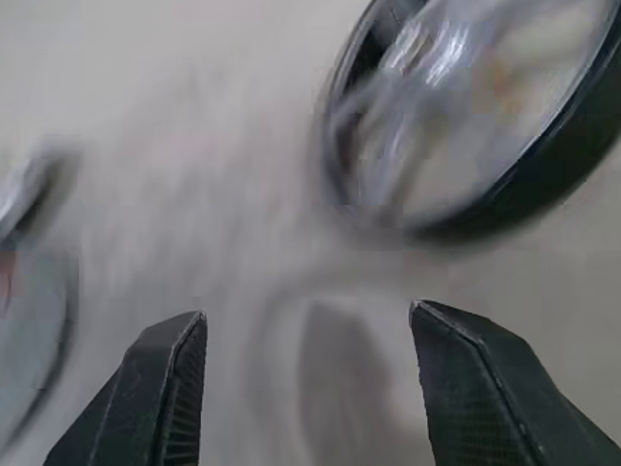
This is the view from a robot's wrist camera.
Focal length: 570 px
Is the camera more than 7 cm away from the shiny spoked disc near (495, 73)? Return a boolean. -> True
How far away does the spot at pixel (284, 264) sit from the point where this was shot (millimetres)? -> 164 mm, roughly.
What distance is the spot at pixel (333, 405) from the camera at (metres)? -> I'd say 0.13 m.
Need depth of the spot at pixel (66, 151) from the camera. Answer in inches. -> It's roughly 12 in from the lens.
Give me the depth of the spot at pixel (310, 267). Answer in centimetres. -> I'd estimate 16 cm.
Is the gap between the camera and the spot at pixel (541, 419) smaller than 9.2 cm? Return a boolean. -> True
